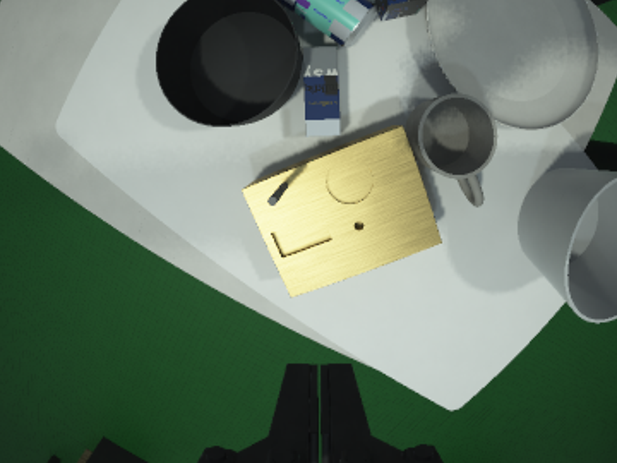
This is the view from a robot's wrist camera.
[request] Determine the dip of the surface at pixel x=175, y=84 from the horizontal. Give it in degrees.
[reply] About 88°
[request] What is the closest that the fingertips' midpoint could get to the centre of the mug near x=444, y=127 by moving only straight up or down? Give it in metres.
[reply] About 0.14 meters
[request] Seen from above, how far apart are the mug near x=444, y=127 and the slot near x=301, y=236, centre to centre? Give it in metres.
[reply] About 0.17 meters
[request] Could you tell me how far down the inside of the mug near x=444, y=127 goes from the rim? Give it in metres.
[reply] About 0.06 meters
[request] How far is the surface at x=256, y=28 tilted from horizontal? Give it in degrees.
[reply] About 0°
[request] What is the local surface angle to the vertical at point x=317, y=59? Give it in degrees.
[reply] About 90°
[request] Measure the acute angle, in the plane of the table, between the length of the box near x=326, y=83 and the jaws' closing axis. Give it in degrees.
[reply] About 89°
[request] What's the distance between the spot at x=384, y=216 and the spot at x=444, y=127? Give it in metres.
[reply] About 0.12 meters
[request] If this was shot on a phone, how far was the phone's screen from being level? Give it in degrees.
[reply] About 17°
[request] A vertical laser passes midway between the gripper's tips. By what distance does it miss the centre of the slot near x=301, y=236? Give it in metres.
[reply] About 0.03 meters
